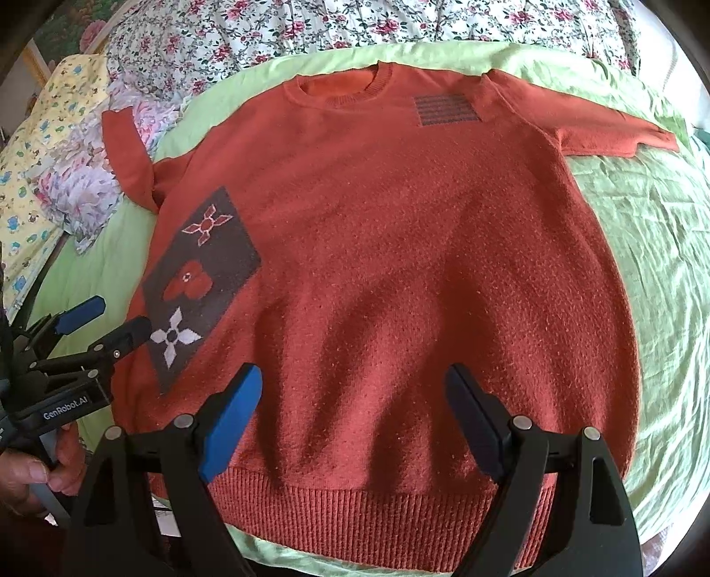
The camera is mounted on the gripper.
camera-nearest of the point at (391, 448) and the point at (179, 143)	the point at (391, 448)
the point at (171, 96) / the point at (193, 204) distance	38.2 cm
range the point at (185, 308) to the point at (391, 448)	18.0 cm
true distance the point at (179, 143) to the point at (500, 217)	52.8 cm
estimated depth of the point at (193, 204)	24.5 cm
deeper object, the point at (171, 96) vs the point at (500, 217)	the point at (171, 96)
